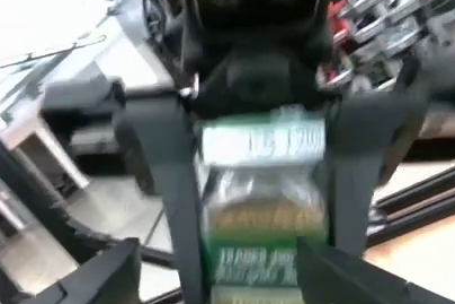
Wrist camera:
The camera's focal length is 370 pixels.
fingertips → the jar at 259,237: 0.018 m
